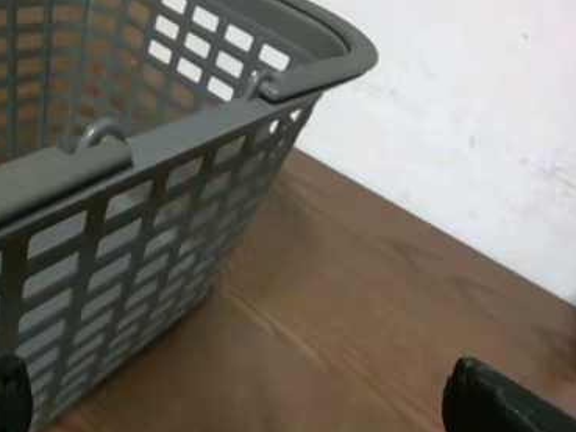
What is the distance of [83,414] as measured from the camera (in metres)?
0.361

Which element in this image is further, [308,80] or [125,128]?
[125,128]

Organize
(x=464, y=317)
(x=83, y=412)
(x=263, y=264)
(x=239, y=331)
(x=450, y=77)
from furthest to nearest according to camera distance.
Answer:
(x=450, y=77), (x=464, y=317), (x=263, y=264), (x=239, y=331), (x=83, y=412)

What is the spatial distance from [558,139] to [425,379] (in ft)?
1.126

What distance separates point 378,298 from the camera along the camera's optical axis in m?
0.584

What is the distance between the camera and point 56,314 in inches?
8.45

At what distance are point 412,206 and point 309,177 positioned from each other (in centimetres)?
15.5

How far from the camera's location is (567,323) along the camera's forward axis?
673 millimetres

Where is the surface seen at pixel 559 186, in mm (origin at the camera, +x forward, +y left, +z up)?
(664, -334, 37)

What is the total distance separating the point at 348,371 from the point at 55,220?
386 millimetres

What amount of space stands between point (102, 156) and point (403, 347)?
45.4 centimetres

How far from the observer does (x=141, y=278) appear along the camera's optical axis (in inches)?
11.51

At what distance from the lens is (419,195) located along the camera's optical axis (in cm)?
74.6

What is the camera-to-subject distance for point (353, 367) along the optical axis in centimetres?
49.3

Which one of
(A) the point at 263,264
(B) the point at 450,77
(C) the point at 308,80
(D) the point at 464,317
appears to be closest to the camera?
(C) the point at 308,80

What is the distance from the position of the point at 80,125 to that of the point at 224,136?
36.0cm

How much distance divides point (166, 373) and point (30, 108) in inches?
10.93

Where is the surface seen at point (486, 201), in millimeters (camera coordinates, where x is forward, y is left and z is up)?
(710, -262, 19)

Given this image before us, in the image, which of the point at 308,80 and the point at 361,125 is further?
the point at 361,125

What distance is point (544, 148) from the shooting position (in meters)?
0.655

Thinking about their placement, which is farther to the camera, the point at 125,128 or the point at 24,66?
the point at 125,128

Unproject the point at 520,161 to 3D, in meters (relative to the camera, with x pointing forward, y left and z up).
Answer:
(0.672, -0.291, 0.070)

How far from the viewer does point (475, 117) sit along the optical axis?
2.211 feet
